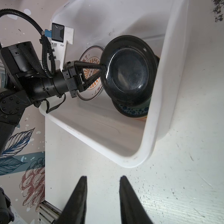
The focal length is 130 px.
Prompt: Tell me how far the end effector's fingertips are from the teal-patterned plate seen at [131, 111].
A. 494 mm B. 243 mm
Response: B

